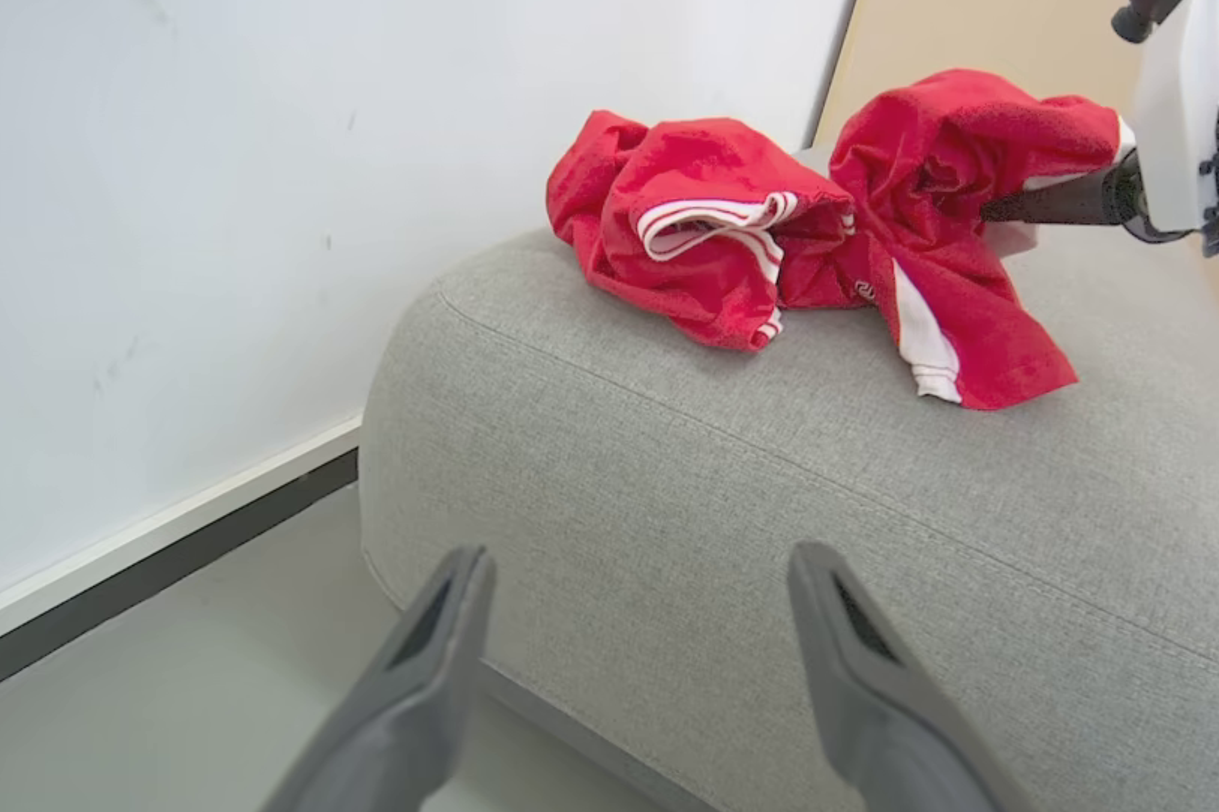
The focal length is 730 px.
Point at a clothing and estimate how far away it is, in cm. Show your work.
Pixel: (951, 138)
Opposite edges: (924, 393), (998, 78)
Span in pixels = sqrt((998 - 924)^2 + (393 - 78)^2) = 324 px
Real span: about 16.5 cm
Depth = focal length * real span / span in pixels = 730 * 16.5 / 324 = 37.2 cm
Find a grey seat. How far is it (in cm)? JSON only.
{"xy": [1071, 532], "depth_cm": 32.7}
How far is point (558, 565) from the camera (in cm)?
40.5
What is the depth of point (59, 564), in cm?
52.4
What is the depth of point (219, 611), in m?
0.607
